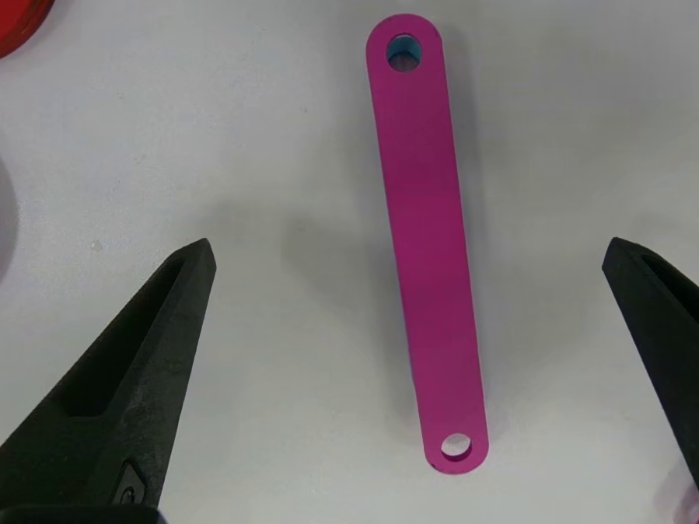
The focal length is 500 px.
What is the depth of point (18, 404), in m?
0.15
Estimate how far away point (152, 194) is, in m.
0.14
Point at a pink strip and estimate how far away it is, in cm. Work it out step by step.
Location: (428, 241)
Endpoints: (393, 248), (466, 239)
Size in the image = √((466 − 393)² + (248 − 239)²) = 74 px
Real size ≈ 2.0 cm
Depth = focal length × real size / size in the image = 500 × 2.0 / 74 = 13.5 cm
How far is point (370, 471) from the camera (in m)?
0.16
